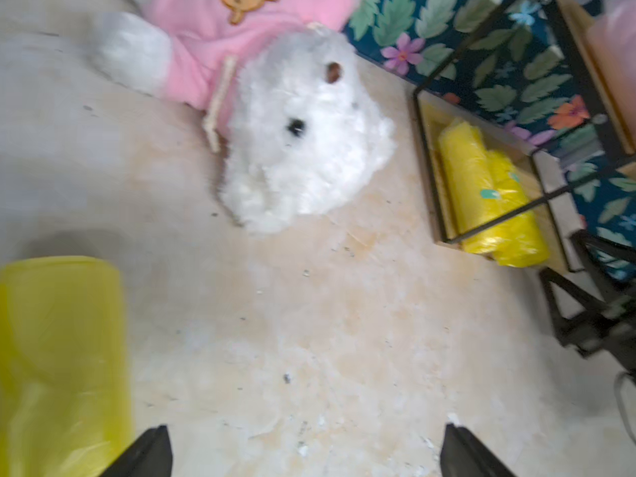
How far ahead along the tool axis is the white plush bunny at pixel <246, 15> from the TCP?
21.1 cm along the approach axis.
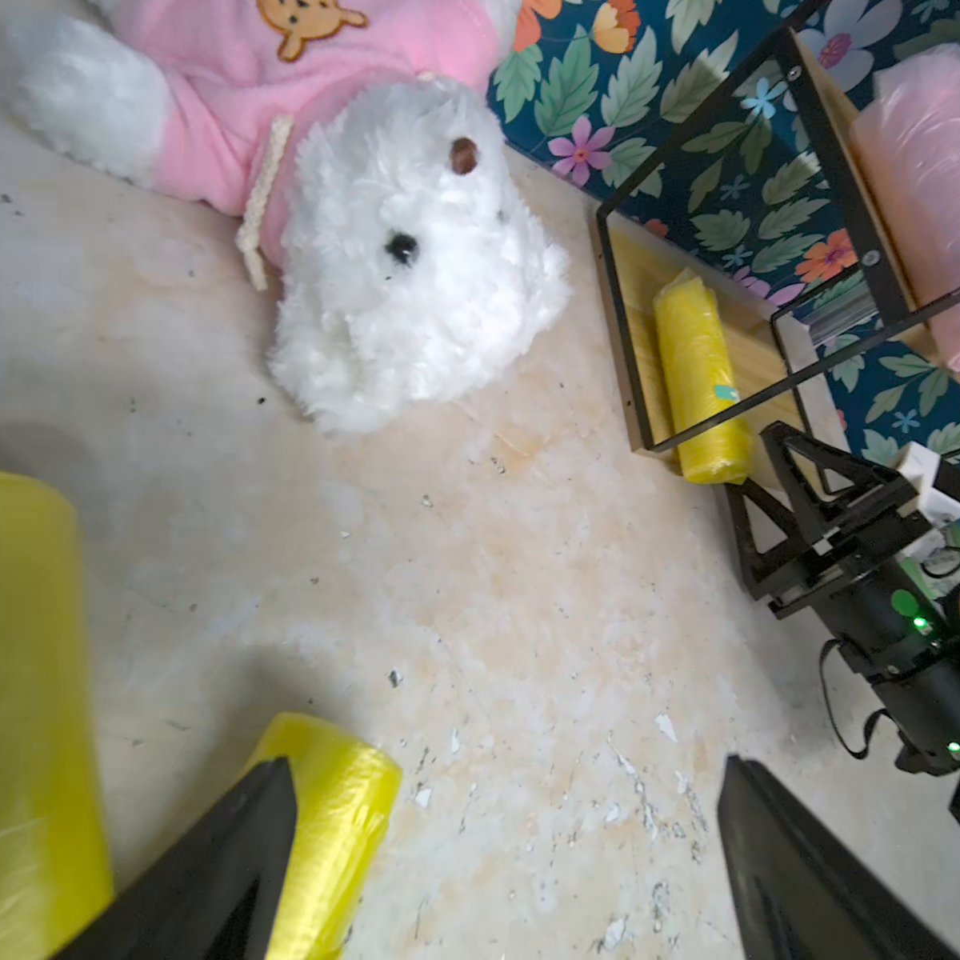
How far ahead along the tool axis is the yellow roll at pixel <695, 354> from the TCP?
32.8 cm along the approach axis.
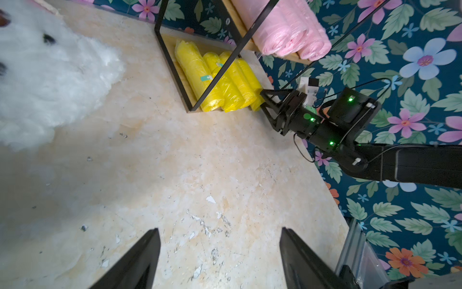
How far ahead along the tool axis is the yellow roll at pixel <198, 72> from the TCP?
30.2 cm along the approach axis.
